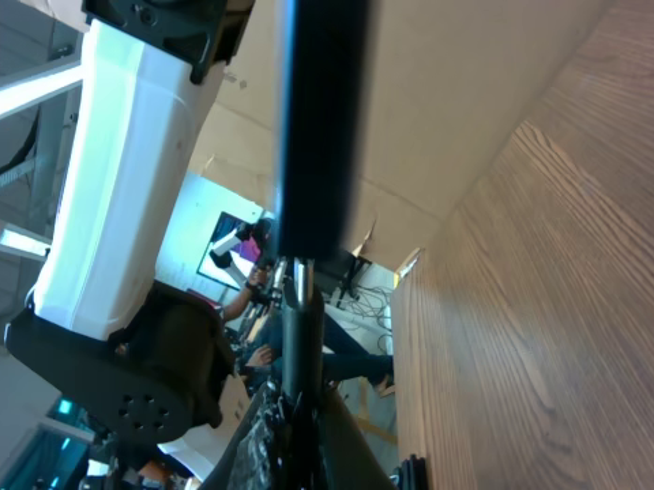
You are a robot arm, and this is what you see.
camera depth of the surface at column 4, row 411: 427 cm.
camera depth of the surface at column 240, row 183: 83 cm.
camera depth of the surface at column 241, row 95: 75 cm.
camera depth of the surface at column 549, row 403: 41 cm.
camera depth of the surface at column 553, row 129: 62 cm.
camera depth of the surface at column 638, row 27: 55 cm.
